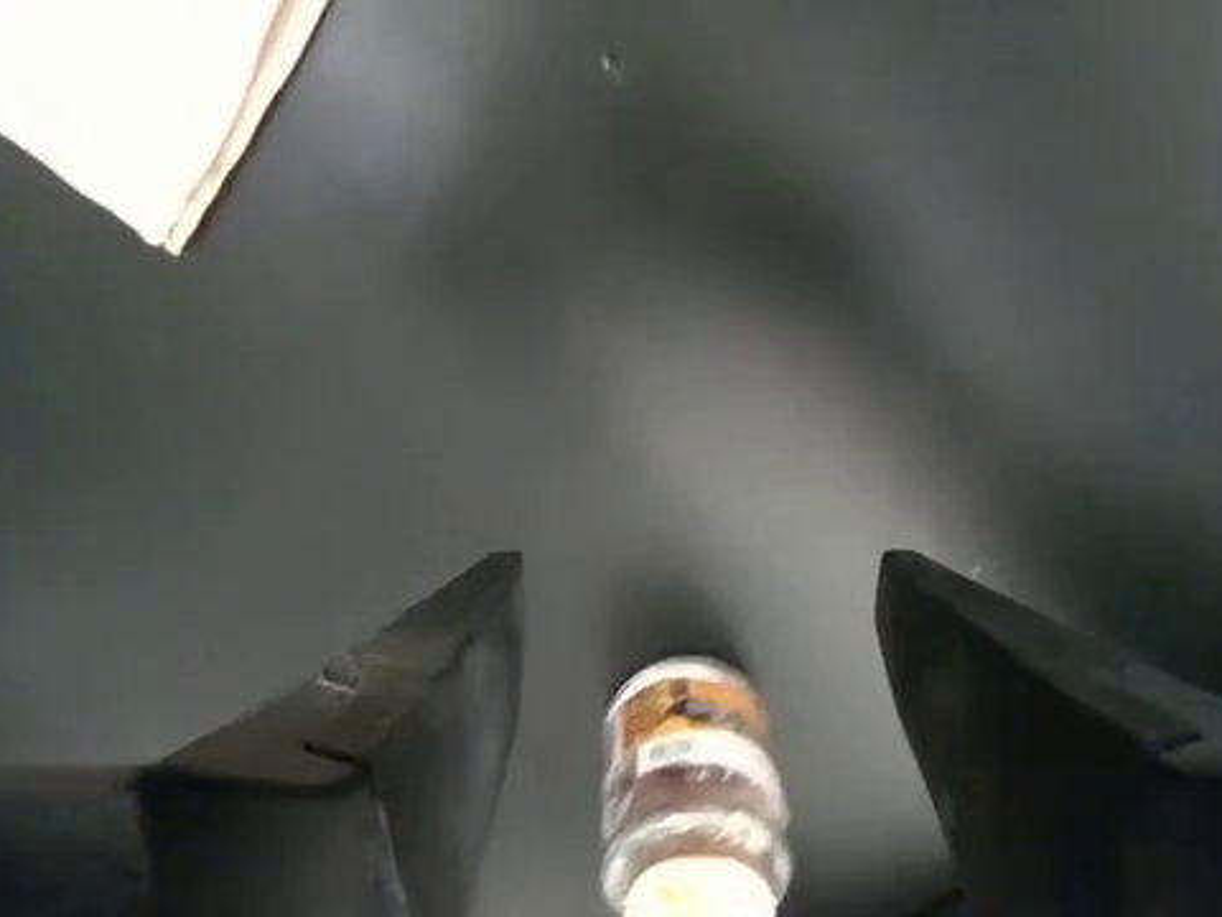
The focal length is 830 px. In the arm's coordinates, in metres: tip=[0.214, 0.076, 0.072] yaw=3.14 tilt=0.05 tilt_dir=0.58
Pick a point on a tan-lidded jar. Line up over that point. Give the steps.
Tan-lidded jar: at (693, 806)
Where the gripper would land: (708, 397)
Offset right in the image: about -0.002 m
Offset up in the image: about -0.072 m
Image right, in the arm's axes = (cos(yaw), sin(yaw)) = (cos(3.14), sin(3.14)) = (-1.000, 0.002)
Image up, in the arm's axes = (-sin(yaw), cos(yaw)) = (-0.002, -1.000)
Move = offset right * image right + offset up * image up = -0.002 * (-1.000, 0.002) + (-0.072) * (-0.002, -1.000) = (0.002, 0.072) m
Target = tip + move = (0.214, 0.076) + (0.002, 0.072) = (0.216, 0.148) m
Distance to move = sqrt(0.002^2 + 0.072^2) = 0.072 m
Lined up before the move (within 0.02 m)? 0.072 >= 0.02, so no
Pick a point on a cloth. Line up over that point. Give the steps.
Cloth: at (128, 87)
Where the gripper would land: (708, 397)
Offset right in the image: about -0.110 m
Offset up in the image: about 0.062 m
Image right, in the arm's axes = (cos(yaw), sin(yaw)) = (cos(3.14), sin(3.14)) = (-1.000, 0.002)
Image up, in the arm's axes = (-sin(yaw), cos(yaw)) = (-0.002, -1.000)
Move = offset right * image right + offset up * image up = -0.110 * (-1.000, 0.002) + 0.062 * (-0.002, -1.000) = (0.110, -0.062) m
Target = tip + move = (0.214, 0.076) + (0.110, -0.062) = (0.324, 0.014) m
Distance to move = sqrt(0.110^2 + (-0.062)^2) = 0.126 m
Lined up before the move (within 0.02 m)? 0.126 >= 0.02, so no
